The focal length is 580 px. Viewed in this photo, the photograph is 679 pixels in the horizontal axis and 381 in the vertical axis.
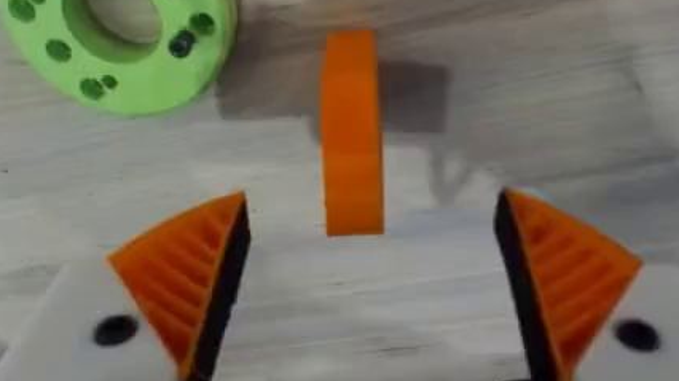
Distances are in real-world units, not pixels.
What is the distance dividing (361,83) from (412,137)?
0.076m

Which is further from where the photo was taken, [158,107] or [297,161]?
[297,161]

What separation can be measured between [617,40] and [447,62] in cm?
7.3

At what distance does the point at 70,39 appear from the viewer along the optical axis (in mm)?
234

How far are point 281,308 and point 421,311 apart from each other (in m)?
0.083

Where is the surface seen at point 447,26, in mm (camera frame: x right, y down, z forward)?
(46, -70, 244)

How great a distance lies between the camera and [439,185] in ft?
0.957

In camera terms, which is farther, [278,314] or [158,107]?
[278,314]

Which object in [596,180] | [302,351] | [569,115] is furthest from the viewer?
[302,351]

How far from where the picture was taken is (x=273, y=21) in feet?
0.809

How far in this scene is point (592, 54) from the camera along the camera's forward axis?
0.816 feet

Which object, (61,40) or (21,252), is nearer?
(61,40)

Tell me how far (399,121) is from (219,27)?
92 millimetres

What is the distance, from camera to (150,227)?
0.314 m

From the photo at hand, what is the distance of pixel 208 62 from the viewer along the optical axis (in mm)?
237

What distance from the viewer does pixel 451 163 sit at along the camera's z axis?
0.931ft

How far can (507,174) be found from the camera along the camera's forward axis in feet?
0.939

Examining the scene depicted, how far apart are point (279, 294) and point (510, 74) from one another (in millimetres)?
179

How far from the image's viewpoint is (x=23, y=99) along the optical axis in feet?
0.897

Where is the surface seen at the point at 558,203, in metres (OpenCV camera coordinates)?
(0.112, 0.006, 0.294)

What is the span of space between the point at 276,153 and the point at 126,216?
0.091m

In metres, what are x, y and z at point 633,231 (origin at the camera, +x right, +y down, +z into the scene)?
(0.156, 0.022, 0.304)

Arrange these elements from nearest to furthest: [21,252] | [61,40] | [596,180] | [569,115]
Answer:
1. [61,40]
2. [569,115]
3. [596,180]
4. [21,252]
